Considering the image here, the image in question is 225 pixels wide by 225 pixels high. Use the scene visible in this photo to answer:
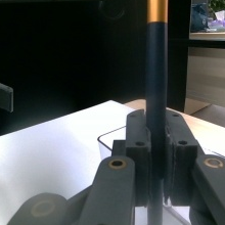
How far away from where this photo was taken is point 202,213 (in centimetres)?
6.5

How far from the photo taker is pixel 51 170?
1.139ft

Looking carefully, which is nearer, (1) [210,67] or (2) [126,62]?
(2) [126,62]

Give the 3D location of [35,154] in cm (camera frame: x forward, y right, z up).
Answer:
(39.6, -13.2, -7.4)

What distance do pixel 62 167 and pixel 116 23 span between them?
0.802 meters

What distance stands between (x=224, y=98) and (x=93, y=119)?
4.072 feet

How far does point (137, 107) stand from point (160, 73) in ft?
1.676

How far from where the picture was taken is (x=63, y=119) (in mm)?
529

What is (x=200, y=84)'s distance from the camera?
156.6 cm

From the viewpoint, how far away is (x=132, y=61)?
1.092 m

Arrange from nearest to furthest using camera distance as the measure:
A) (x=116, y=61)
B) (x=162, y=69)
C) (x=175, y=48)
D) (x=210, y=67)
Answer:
1. (x=162, y=69)
2. (x=116, y=61)
3. (x=175, y=48)
4. (x=210, y=67)

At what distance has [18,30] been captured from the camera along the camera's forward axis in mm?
820

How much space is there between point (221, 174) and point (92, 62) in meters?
0.964

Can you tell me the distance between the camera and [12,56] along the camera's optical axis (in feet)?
2.725

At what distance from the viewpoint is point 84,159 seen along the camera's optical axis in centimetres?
36.5

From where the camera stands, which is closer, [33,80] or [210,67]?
[33,80]

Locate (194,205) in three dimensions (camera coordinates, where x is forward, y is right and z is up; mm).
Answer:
(69, 27, -30)

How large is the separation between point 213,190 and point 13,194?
311 mm

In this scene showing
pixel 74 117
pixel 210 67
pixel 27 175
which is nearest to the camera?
pixel 27 175

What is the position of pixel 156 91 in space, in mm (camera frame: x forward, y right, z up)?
(70, 14, 7)

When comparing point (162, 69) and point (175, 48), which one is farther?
point (175, 48)

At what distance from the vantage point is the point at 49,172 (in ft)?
1.129

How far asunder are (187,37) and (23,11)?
0.859 metres
